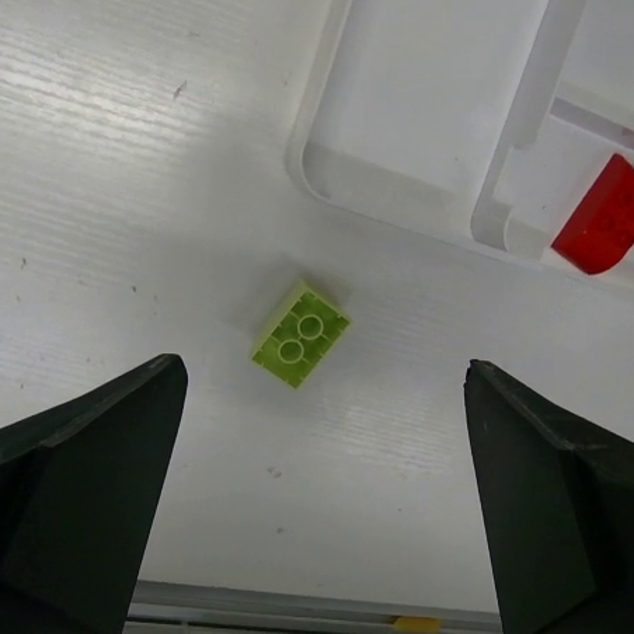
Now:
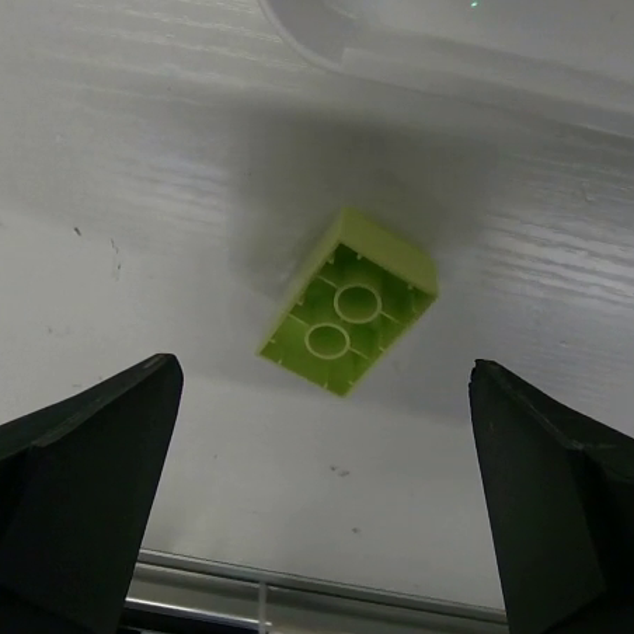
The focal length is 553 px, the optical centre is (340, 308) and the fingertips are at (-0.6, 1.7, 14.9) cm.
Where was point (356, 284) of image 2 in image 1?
[311, 315]
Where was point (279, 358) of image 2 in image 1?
[262, 362]
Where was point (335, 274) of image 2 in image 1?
[298, 310]
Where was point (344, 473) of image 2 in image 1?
[277, 474]
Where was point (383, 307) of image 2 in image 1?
[323, 330]
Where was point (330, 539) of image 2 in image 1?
[259, 542]
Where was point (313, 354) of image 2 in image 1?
[281, 360]
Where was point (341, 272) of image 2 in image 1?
[302, 309]
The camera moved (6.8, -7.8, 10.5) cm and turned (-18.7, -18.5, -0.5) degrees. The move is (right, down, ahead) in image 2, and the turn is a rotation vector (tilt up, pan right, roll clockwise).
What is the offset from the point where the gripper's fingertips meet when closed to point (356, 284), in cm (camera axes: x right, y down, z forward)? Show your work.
Same point in image 1: (311, 315)
Lens distortion: small
Corrected for the turn = (311, 315) rotated by (18.7, 18.5, 0.5) degrees = (499, 124)
Disparity in y = 124 - 284 = -160 px
Pixels from centre = 124 - 308 = -184 px
Depth = (focal length * move down - pixels from centre * move ahead) / disparity = (553 * (-7.8) - (-184) * 10.5) / (-160) = (-4313.4 - (-1932)) / (-160) = -2381.4 / (-160) = 14.9 cm
Right of the camera = (x - centre x) * depth / focal length = (356 - 340) * 14.9 / 553 = 0.4 cm
Down from the camera = (y - centre y) * depth / focal length = (284 - 308) * 14.9 / 553 = -0.6 cm
From the fingertips = (right, down, depth) - fingertips = (0.4, -0.6, 14.9) - (-0.6, 1.7, 14.9) = (1.0, -2.3, 0.0) cm
Would closing now pinch that exact spot? no
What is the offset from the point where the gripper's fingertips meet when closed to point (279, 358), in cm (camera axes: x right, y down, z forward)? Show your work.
Same point in image 1: (262, 362)
Lens distortion: small
Corrected for the turn = (262, 362) rotated by (18.7, 18.5, 0.5) degrees = (444, 177)
Disparity in y = 177 - 358 = -181 px
Pixels from centre = 177 - 308 = -131 px
Depth = (focal length * move down - pixels from centre * move ahead) / disparity = (553 * (-7.8) - (-131) * 10.5) / (-181) = (-4313.4 - (-1375.5)) / (-181) = -2937.9 / (-181) = 16.2 cm
Right of the camera = (x - centre x) * depth / focal length = (279 - 340) * 16.2 / 553 = -1.8 cm
Down from the camera = (y - centre y) * depth / focal length = (358 - 308) * 16.2 / 553 = 1.5 cm
From the fingertips = (right, down, depth) - fingertips = (-1.8, 1.5, 16.2) - (-0.6, 1.7, 14.9) = (-1.2, -0.2, 1.3) cm
Would closing now pinch that exact spot? maybe
